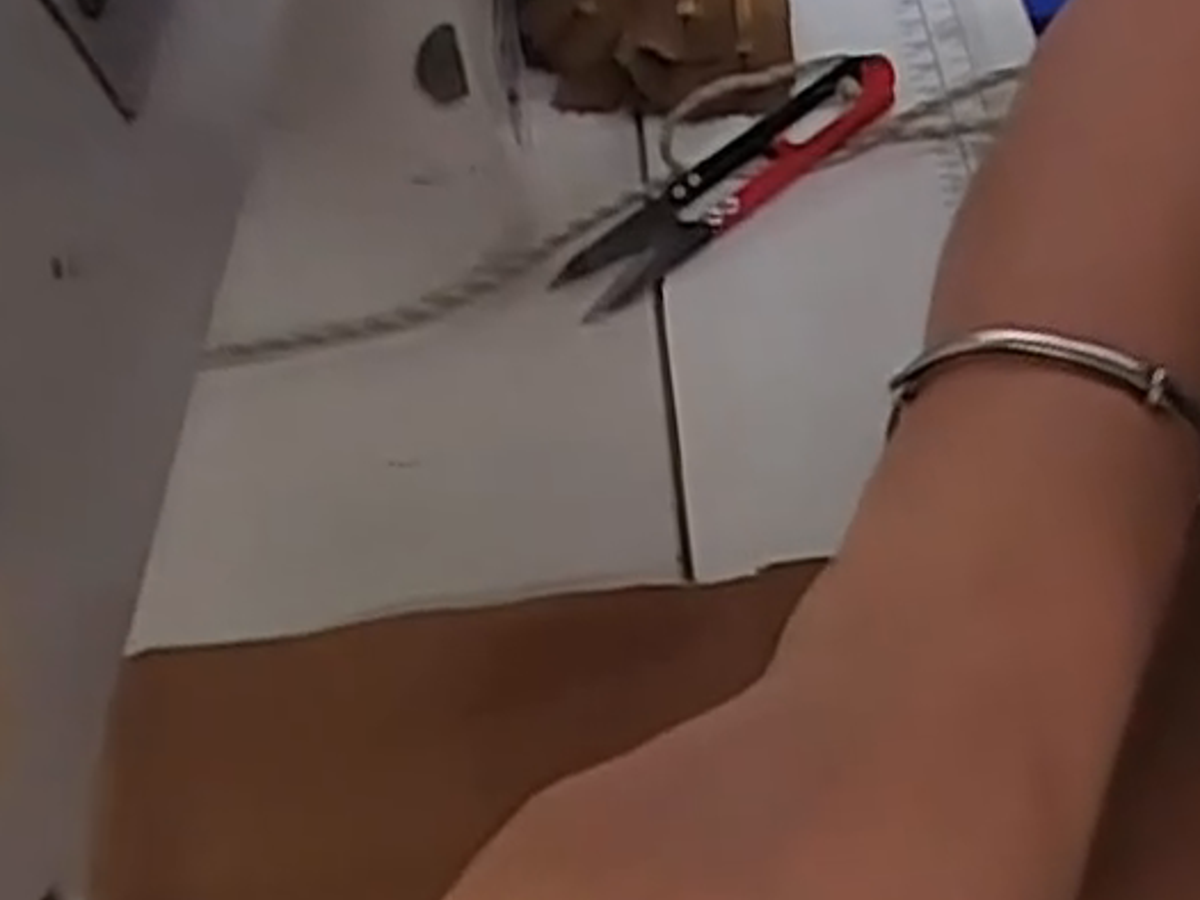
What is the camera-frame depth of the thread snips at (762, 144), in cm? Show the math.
Opposite edges: (561, 285), (875, 54)
Real size across the line of sight: about 10.0 cm
Size in the image = sqrt((875 - 561)^2 + (285 - 54)^2) = 390 px
Focal length: about 1580 px
Depth = focal length * real size / size in the image = 1580 * 10.0 / 390 = 40.5 cm
